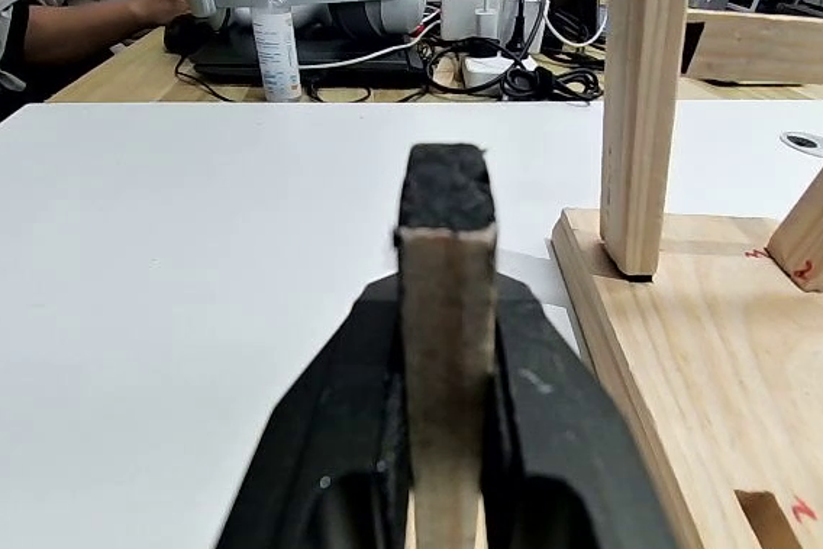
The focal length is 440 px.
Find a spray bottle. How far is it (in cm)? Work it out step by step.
Position in the image: (271, 15)
Edges: (252, 23), (291, 17)
Span in the image = √((291 − 252)² + (23 − 17)²) = 39 px
True span ≈ 3.8 cm
Distance = focal length × true span / span in the image = 440 × 3.8 / 39 = 42.9 cm
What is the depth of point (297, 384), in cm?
6.1
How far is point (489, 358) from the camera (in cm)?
6.1
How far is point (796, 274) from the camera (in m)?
0.21
